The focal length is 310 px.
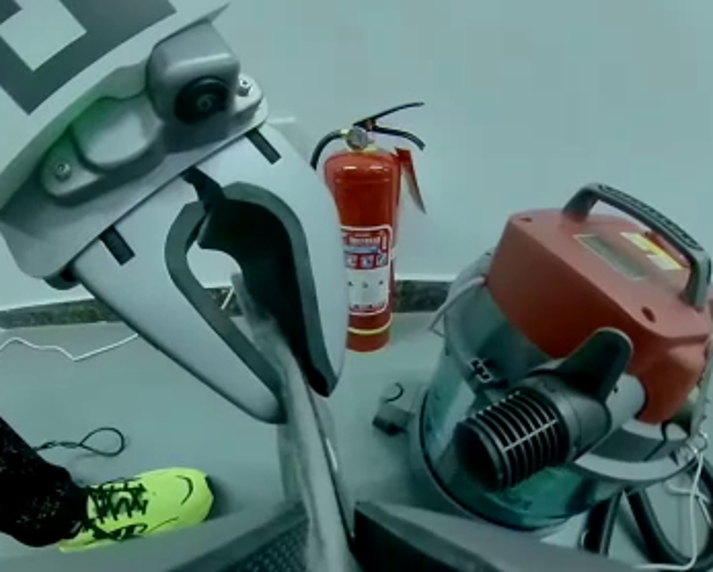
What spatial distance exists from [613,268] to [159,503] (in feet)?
2.074

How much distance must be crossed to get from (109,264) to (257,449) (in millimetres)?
521

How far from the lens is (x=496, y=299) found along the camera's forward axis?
0.254m

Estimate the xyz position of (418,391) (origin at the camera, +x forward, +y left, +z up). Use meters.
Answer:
(0.494, -0.106, -0.175)

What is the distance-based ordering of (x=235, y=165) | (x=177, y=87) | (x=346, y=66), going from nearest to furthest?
(x=177, y=87) → (x=235, y=165) → (x=346, y=66)

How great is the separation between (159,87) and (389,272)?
53.3 centimetres

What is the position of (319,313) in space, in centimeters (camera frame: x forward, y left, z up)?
(12.7, 1.5, -1.1)

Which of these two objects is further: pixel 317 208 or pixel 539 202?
pixel 539 202

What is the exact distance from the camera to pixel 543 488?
0.825ft

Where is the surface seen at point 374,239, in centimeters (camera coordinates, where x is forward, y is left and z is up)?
(54.0, -3.2, 8.0)

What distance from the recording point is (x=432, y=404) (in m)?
0.400

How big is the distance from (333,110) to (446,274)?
1.433ft

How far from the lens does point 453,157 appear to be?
586 mm

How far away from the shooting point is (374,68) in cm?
49.7

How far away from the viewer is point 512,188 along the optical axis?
2.029 feet

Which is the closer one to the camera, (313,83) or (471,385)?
(471,385)

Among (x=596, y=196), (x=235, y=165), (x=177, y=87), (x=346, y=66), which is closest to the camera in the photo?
(x=177, y=87)

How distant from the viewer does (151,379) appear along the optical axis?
61.1 cm

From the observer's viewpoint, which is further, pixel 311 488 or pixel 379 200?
pixel 379 200

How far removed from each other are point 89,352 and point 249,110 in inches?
36.50

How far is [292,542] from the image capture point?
0.236ft

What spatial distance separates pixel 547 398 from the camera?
163 millimetres

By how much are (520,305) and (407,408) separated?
0.312 meters
